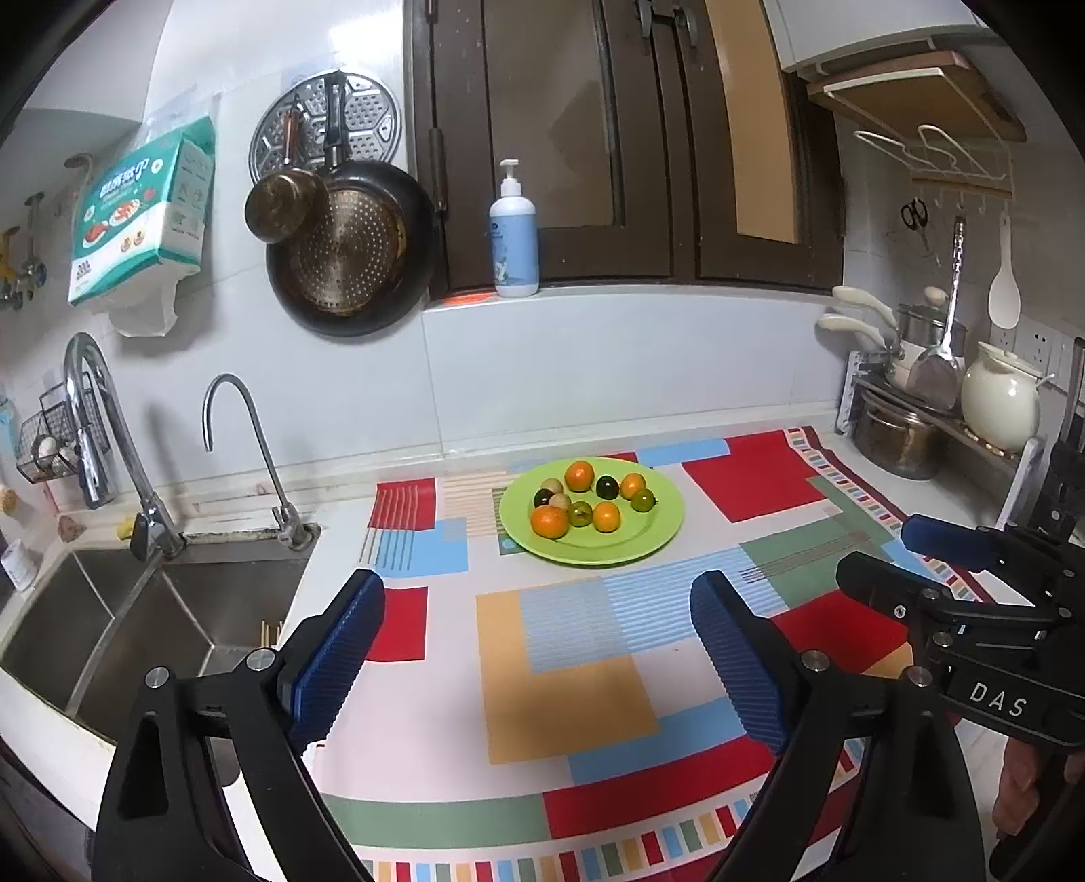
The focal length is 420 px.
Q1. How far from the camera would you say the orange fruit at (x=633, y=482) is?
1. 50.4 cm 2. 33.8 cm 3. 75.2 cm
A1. 1. 50.4 cm

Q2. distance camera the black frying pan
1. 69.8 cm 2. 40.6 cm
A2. 2. 40.6 cm

